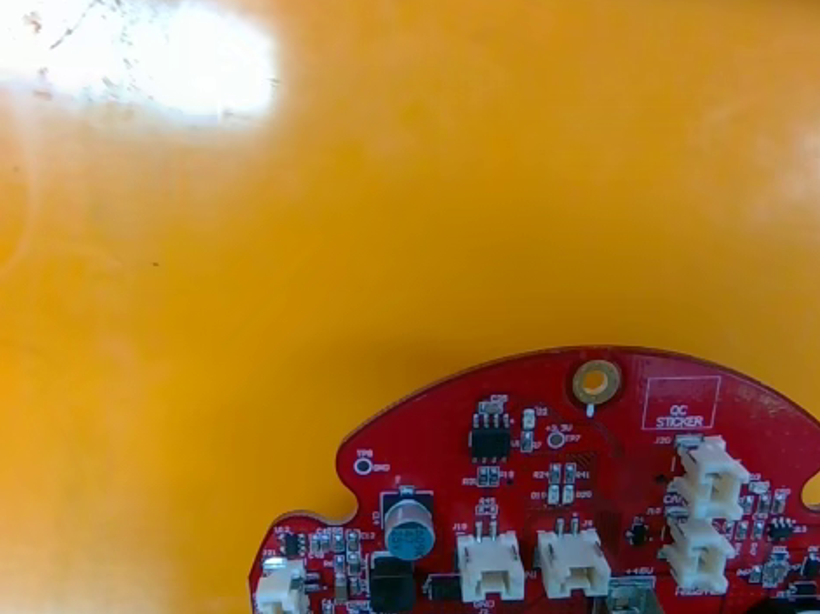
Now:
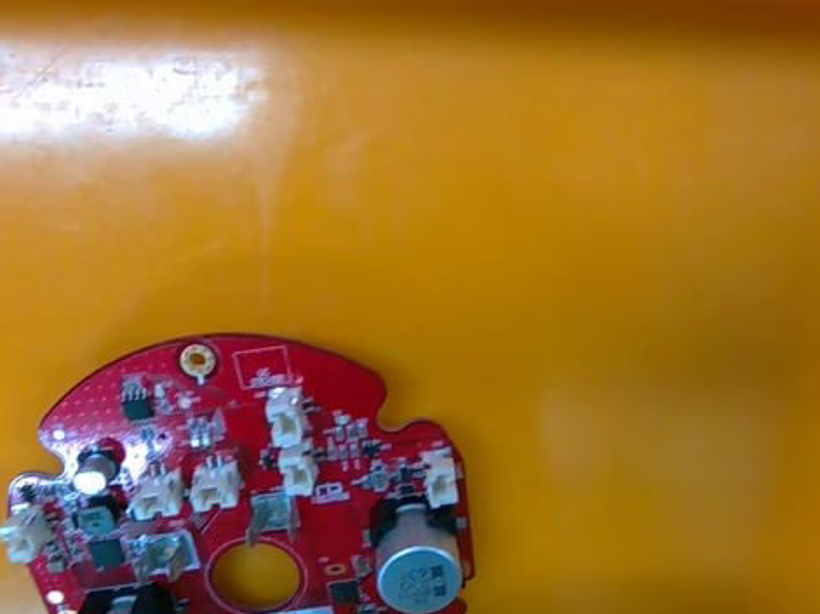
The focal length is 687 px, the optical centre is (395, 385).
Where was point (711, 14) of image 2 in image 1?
out of view
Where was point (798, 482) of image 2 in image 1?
out of view
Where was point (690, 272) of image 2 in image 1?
out of view
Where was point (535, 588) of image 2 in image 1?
out of view
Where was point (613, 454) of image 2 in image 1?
out of view
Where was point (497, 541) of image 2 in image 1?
out of view
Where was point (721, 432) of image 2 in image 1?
out of view
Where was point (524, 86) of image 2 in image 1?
out of view
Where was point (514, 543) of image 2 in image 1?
out of view
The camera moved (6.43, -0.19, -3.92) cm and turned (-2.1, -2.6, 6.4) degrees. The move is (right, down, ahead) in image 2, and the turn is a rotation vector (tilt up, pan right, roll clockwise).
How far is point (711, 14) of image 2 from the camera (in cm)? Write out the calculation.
Match in image 1: out of view, so can't triangulate
Depth ≈ 12.4 cm
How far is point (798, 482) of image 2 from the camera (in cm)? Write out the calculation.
Match in image 1: out of view, so can't triangulate
Depth ≈ 15.0 cm
